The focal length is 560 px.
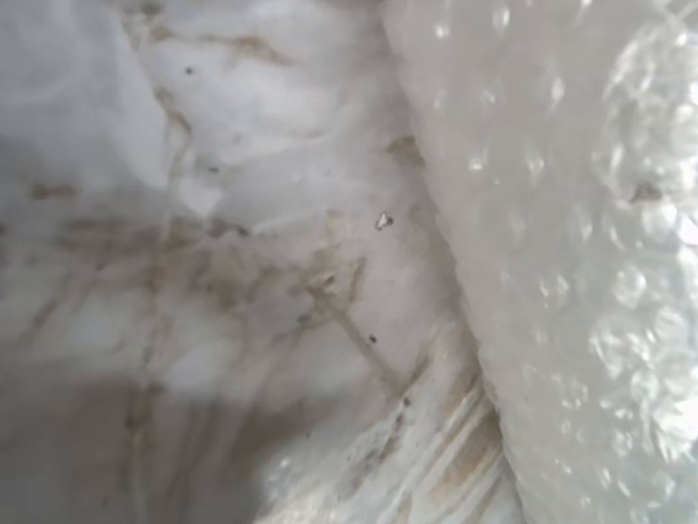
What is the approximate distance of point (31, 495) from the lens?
0.09 meters

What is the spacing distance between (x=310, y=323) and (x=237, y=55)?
46mm

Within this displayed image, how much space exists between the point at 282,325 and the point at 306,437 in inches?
0.86

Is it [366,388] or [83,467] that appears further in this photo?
[366,388]

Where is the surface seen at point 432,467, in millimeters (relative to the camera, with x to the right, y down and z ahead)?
(20, 45, 132)

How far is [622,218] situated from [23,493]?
0.309ft

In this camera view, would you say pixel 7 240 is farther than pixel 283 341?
No

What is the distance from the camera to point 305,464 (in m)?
0.11

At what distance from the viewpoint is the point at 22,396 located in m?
0.09

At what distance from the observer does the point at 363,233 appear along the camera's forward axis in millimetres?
114

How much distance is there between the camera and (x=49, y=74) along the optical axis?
0.277 ft

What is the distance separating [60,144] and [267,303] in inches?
1.53

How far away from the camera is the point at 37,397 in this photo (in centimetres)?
8.9

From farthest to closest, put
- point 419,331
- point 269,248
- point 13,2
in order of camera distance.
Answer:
point 419,331
point 269,248
point 13,2

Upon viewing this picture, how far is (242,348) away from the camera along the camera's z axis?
104 millimetres

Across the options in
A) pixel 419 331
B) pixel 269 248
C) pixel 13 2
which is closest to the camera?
pixel 13 2

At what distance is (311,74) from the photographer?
104mm

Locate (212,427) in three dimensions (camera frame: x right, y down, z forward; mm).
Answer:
(-22, 26, 103)

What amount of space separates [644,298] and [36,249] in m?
0.09

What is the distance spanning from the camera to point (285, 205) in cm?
10.5

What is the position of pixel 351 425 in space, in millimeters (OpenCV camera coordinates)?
(2, 31, 118)

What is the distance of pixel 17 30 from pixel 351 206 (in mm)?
57

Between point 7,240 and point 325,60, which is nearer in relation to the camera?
point 7,240
